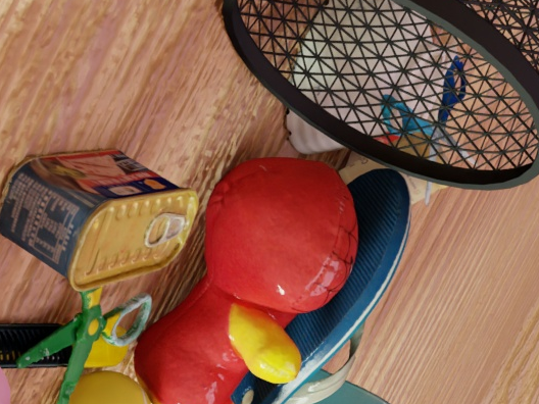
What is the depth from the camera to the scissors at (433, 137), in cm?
73.1
